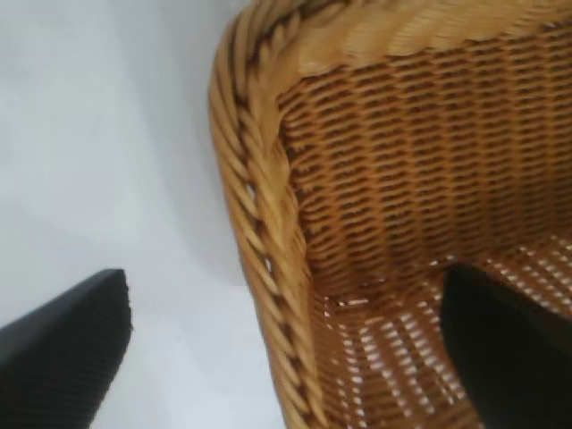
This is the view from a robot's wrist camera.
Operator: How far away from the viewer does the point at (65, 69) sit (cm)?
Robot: 18.5 cm
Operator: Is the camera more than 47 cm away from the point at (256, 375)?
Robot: no
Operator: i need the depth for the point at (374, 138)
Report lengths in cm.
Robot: 22.3 cm
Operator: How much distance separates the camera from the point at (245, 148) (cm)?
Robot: 13.4 cm
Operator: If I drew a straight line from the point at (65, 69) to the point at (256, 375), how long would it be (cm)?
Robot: 17.2 cm
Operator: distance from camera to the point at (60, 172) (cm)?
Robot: 19.3 cm
